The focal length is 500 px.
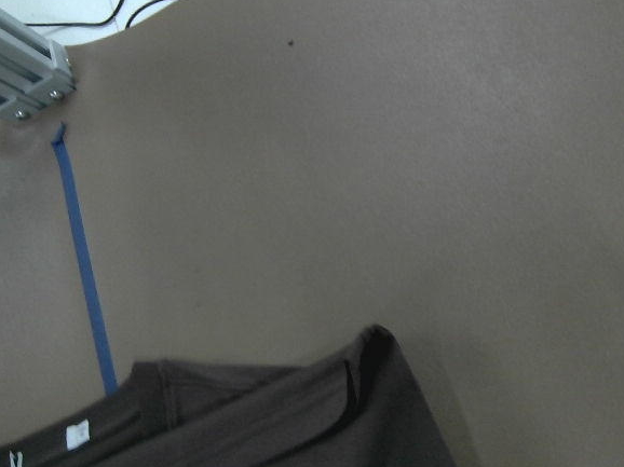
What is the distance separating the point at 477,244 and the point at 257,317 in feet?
0.429

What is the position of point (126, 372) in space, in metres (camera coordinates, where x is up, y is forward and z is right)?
(-0.088, 0.315, -0.117)

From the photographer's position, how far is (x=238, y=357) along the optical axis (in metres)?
0.293

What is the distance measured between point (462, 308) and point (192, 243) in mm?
168

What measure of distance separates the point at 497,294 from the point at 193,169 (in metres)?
0.200

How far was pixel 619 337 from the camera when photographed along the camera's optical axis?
0.768 feet

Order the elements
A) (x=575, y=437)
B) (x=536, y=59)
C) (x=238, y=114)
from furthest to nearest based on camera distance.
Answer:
1. (x=238, y=114)
2. (x=536, y=59)
3. (x=575, y=437)

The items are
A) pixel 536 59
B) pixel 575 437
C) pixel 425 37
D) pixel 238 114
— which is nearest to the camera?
pixel 575 437

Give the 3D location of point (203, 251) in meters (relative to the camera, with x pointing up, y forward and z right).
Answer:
(-0.012, 0.314, -0.068)

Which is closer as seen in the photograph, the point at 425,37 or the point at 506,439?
the point at 506,439

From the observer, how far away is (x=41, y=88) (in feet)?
1.160

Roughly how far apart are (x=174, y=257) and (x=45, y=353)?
11.6 cm

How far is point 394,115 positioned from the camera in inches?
11.43

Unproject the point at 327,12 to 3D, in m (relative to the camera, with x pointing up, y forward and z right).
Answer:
(0.141, 0.318, 0.010)

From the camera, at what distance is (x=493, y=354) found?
25.0cm

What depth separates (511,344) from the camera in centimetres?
24.8

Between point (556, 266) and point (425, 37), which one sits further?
point (425, 37)

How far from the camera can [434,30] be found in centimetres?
29.3

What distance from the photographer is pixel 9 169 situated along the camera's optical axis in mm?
381

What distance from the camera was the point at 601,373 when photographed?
0.766 ft

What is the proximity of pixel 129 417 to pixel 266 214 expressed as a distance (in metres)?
0.152
